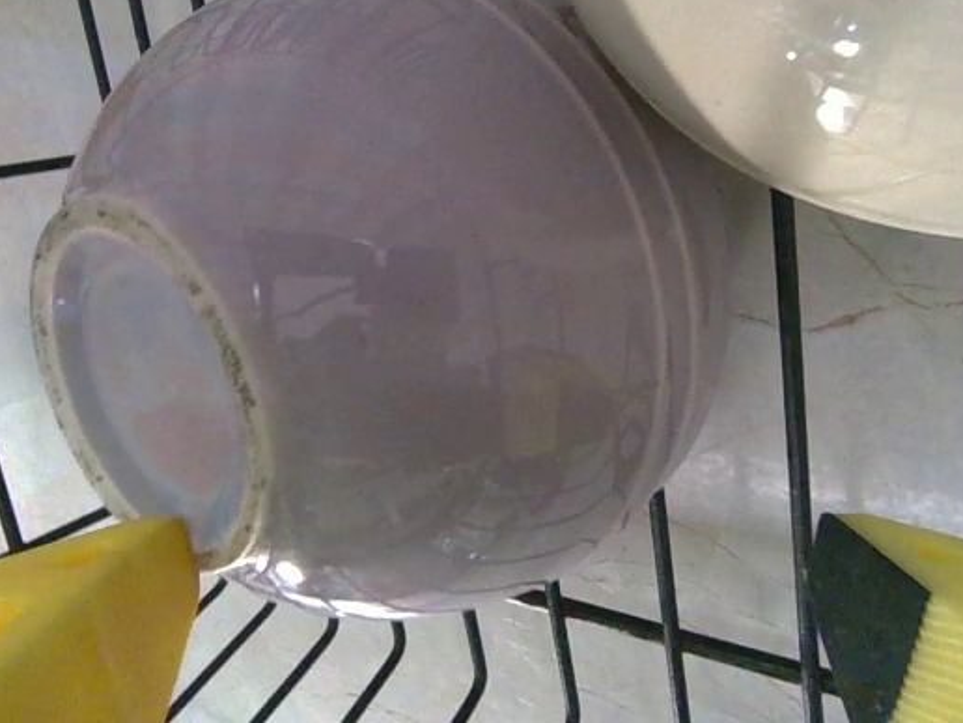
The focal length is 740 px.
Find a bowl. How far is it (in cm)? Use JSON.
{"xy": [377, 273], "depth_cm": 8.3}
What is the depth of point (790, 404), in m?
0.133
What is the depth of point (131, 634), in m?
0.079
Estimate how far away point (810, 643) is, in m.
0.140
